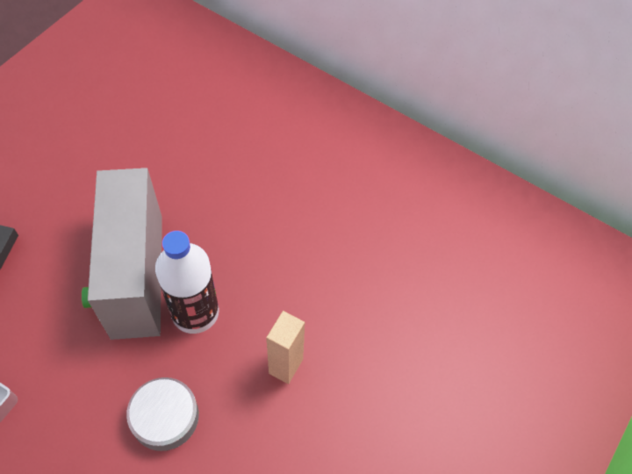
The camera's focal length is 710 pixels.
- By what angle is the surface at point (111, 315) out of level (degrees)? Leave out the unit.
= 90
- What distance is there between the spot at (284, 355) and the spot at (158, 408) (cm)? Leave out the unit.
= 17.3
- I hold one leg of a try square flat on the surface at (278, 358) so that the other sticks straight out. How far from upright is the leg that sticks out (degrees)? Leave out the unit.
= 90
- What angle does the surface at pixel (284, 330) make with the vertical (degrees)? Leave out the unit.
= 90
